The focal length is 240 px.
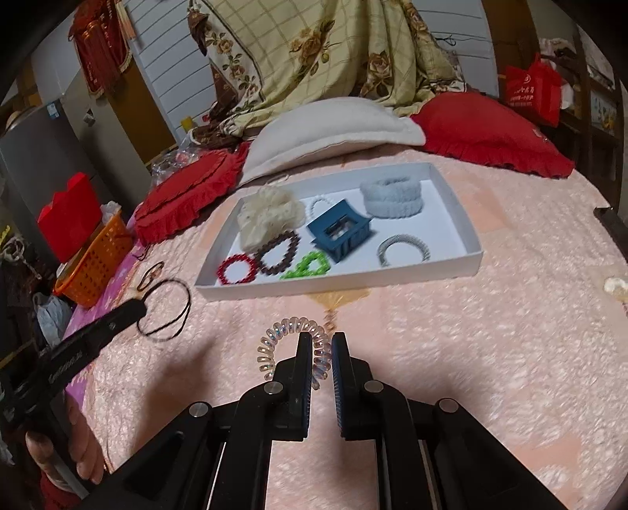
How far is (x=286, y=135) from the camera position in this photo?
0.44 metres

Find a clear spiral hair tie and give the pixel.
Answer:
[291,334]

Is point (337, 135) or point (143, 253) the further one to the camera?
point (143, 253)

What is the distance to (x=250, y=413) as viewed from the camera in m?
0.07

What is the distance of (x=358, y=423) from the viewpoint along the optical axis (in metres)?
0.07

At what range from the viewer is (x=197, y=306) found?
305 mm

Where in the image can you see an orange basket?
[94, 263]

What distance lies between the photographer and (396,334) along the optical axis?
0.672 ft

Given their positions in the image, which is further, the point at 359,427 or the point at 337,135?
the point at 337,135

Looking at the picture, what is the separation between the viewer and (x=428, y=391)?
0.16 meters

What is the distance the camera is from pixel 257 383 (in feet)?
0.69

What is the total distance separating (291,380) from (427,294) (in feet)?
0.60

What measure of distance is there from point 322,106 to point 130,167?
4.937 ft

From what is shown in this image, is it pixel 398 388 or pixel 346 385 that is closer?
pixel 346 385

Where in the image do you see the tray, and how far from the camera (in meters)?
[464, 221], 0.233 meters

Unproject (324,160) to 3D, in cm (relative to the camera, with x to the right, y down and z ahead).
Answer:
(1.9, -26.0, 48.8)

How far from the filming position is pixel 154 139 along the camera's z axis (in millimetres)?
1027

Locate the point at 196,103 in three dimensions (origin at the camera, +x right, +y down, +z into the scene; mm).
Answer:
(-629, -920, 911)

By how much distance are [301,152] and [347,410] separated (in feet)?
1.54

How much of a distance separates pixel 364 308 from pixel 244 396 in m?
0.18
